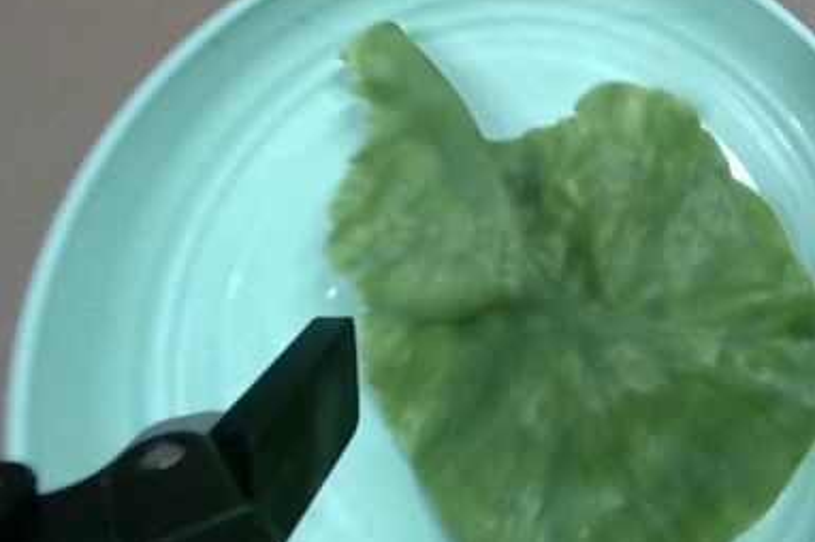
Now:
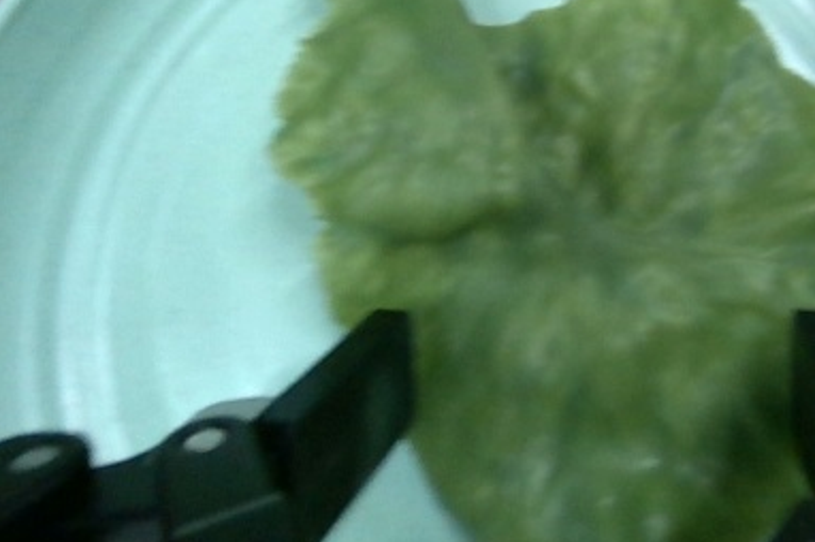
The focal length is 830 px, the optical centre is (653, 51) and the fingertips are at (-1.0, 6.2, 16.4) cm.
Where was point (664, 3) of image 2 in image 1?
[638, 129]
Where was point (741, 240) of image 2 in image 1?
[695, 323]
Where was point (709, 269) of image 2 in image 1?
[669, 347]
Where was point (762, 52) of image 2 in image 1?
[716, 166]
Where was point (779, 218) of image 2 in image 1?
[725, 306]
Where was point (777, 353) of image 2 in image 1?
[723, 413]
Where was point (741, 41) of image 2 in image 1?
[699, 157]
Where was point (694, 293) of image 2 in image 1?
[656, 366]
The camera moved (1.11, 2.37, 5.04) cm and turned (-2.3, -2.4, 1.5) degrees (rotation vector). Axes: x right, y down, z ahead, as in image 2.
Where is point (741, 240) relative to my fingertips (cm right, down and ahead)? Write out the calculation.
In image 1: (695, 323)
Lens distortion: small
With the camera's turn undone = (695, 323) rotated by (2.3, 2.4, -1.5) degrees = (736, 286)
Disparity in y = 286 − 240 = 46 px
Pixels from centre = 286 − 51 = 235 px
Depth = (focal length × move down − pixels from centre × move ahead) ÷ disparity = (830 × 2.37 − 235 × 5.04) ÷ 46 = (1967.1 − 1184.4) ÷ 46 = 782.7 ÷ 46 = 17.0 cm
Right of the camera = (x − centre x) × depth ÷ focal length = (741 − 653) × 17.0 ÷ 830 = 1.8 cm
Down from the camera = (y − centre y) × depth ÷ focal length = (240 − 51) × 17.0 ÷ 830 = 3.9 cm
From the fingertips = (right, down, depth) − fingertips = (1.8, 3.9, 17.0) − (-1.0, 6.2, 16.4) = (2.8, -2.3, 0.6) cm
If I closed now, would that point be between the fingertips? no
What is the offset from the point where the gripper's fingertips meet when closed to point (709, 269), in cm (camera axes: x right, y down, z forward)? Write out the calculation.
In image 1: (669, 347)
Lens distortion: small
With the camera's turn undone = (669, 347) rotated by (2.3, 2.4, -1.5) degrees = (711, 310)
Disparity in y = 310 − 269 = 41 px
Pixels from centre = 310 − 51 = 259 px
Depth = (focal length × move down − pixels from centre × move ahead) ÷ disparity = (830 × 2.37 − 259 × 5.04) ÷ 41 = (1967.1 − 1305.36) ÷ 41 = 661.74 ÷ 41 = 16.1 cm
Right of the camera = (x − centre x) × depth ÷ focal length = (709 − 653) × 16.1 ÷ 830 = 1.1 cm
Down from the camera = (y − centre y) × depth ÷ focal length = (269 − 51) × 16.1 ÷ 830 = 4.2 cm
From the fingertips = (right, down, depth) − fingertips = (1.1, 4.2, 16.1) − (-1.0, 6.2, 16.4) = (2.1, -2.0, -0.3) cm
If I closed now, would that point be between the fingertips? no
